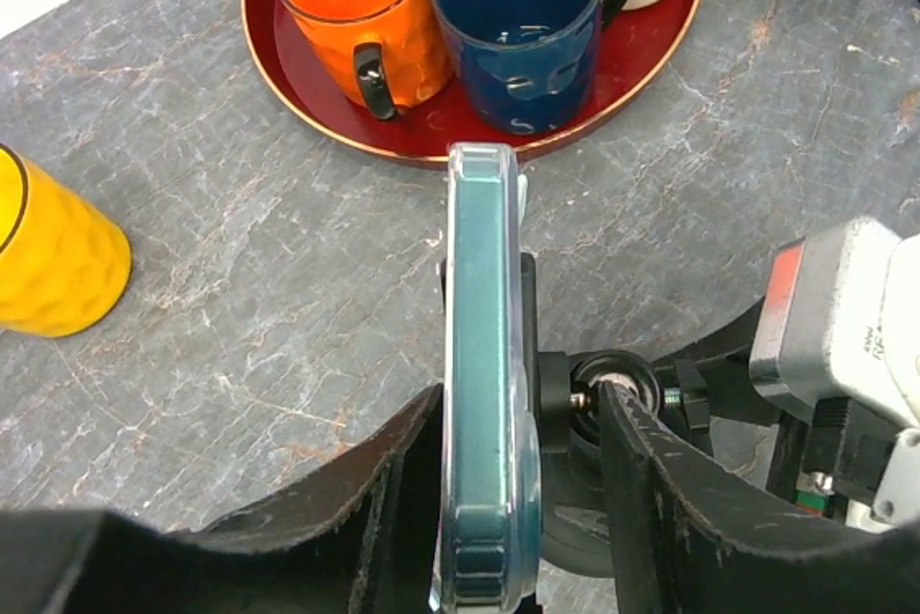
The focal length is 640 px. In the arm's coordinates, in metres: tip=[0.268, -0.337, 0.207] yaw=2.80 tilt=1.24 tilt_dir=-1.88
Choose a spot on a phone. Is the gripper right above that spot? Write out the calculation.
Phone: at (484, 336)
Going straight down, the gripper lands at: (523, 401)
Gap right in the picture: about 0.000 m
Gap up in the picture: about -0.004 m
Picture right, in the arm's axes = (cos(yaw), sin(yaw)) = (cos(2.80), sin(2.80)) = (-0.942, 0.335)
Picture up, in the arm's axes = (-sin(yaw), cos(yaw)) = (-0.335, -0.942)
Move = gap right * picture right + gap up * picture up = 0.000 * (-0.942, 0.335) + (-0.004) * (-0.335, -0.942) = (0.001, 0.004) m
Target = tip + move = (0.268, -0.337) + (0.001, 0.004) = (0.269, -0.333) m
Distance to move = sqrt(0.001^2 + 0.004^2) = 0.004 m
Lined up (within 0.02 m)? 0.004 < 0.02, so yes
